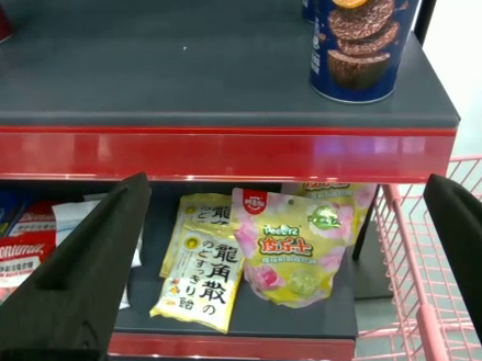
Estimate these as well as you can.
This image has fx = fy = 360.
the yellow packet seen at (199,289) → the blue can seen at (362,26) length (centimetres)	47.7
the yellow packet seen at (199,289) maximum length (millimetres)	175
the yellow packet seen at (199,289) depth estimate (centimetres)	59.2
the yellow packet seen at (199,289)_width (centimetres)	11.5
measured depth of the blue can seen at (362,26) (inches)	8.6
